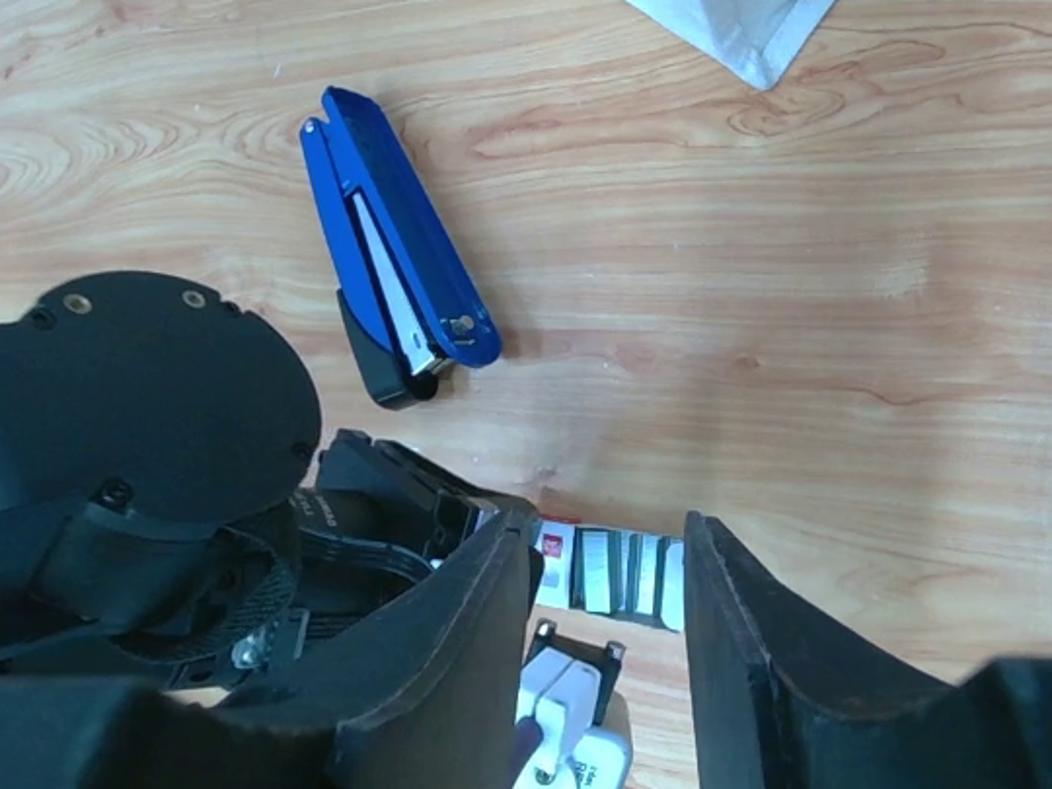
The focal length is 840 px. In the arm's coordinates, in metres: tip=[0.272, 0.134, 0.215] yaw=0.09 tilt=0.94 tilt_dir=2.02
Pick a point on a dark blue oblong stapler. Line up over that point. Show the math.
Dark blue oblong stapler: pixel (419, 324)
Spot straight below the gripper: (815, 466)
Gap right in the image ≈ -0.173 m
Gap up in the image ≈ 0.063 m
Image right, in the arm's axes = (cos(yaw), sin(yaw)) = (cos(0.09), sin(0.09)) = (0.996, 0.090)
Image up, in the arm's axes = (-sin(yaw), cos(yaw)) = (-0.090, 0.996)
Move = gap right × image right + gap up × image up = -0.173 × (0.996, 0.090) + 0.063 × (-0.090, 0.996) = (-0.178, 0.047) m
Goal = tip + move = (0.272, 0.134) + (-0.178, 0.047) = (0.094, 0.181) m
Distance to move = √((-0.178)² + 0.047²) = 0.184 m
Lined up to begin with (within 0.02 m)? 0.184 ≥ 0.02, so no
